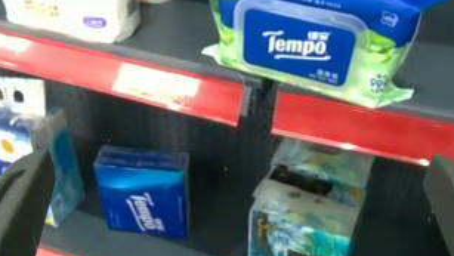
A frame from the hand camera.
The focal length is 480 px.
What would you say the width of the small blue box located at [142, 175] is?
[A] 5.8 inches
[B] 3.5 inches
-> [A]
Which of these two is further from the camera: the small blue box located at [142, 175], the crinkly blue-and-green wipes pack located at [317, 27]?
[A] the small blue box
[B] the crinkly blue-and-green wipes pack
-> [A]
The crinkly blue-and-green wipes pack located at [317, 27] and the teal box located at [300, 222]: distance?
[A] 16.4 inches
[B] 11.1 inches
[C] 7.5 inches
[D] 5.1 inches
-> [B]
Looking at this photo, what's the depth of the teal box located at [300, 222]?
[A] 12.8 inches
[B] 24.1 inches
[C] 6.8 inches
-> [B]
